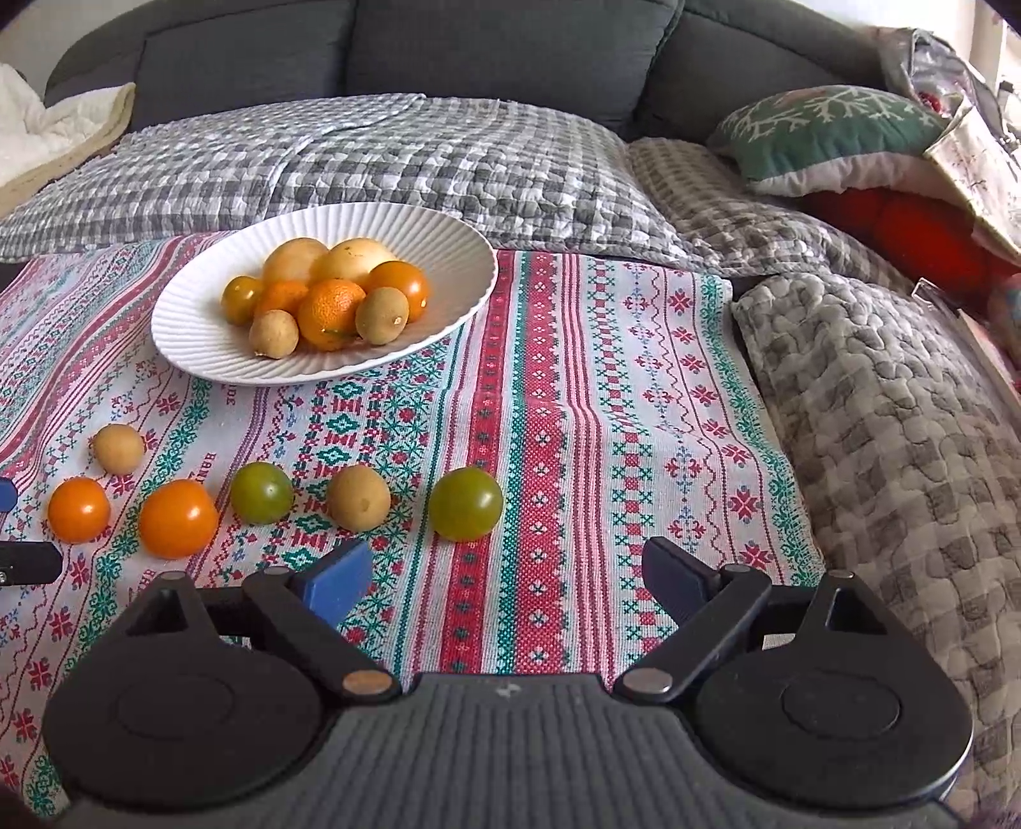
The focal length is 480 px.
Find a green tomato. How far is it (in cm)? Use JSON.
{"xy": [465, 503], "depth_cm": 17.8}
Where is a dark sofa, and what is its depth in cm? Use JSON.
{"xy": [446, 45], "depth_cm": 62.4}
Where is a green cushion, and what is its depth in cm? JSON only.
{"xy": [823, 128], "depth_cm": 31.4}
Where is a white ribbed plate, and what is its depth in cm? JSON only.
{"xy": [446, 249], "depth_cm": 29.5}
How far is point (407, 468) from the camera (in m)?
0.21
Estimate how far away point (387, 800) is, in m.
0.04
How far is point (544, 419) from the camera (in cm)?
22.1
